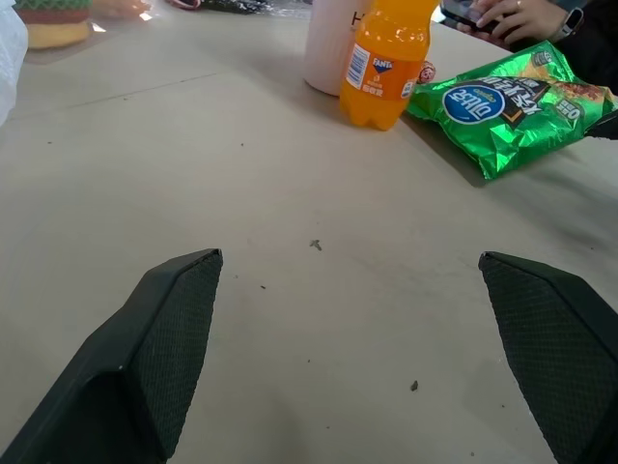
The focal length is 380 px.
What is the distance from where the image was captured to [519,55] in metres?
0.35

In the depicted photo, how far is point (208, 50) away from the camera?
0.36 metres

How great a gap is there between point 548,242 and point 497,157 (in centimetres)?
7.4

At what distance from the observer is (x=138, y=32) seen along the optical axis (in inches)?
14.19

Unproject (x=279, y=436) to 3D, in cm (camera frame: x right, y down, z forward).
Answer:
(-0.9, 6.5, 12.3)

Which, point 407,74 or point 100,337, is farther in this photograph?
point 407,74

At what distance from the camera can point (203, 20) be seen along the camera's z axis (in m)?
0.42

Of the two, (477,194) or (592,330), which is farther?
(477,194)

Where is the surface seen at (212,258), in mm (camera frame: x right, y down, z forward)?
(-24, 6, 95)

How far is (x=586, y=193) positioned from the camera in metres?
0.29

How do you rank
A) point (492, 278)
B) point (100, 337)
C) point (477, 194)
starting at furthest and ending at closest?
point (477, 194)
point (492, 278)
point (100, 337)

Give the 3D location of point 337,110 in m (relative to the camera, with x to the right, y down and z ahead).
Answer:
(0.024, -0.103, 0.314)

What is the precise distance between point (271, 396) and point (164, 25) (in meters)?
0.40

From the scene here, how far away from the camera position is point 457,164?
11.27 inches

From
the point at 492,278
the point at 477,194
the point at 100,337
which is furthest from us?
the point at 477,194

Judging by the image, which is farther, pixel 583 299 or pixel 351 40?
pixel 351 40

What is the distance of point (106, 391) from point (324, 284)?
0.12 metres

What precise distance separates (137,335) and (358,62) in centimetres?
27.1

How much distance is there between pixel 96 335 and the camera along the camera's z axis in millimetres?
63

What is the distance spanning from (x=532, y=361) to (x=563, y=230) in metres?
0.21

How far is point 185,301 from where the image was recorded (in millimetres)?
78

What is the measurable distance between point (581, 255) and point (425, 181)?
0.11 metres

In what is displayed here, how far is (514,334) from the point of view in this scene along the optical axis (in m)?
0.09
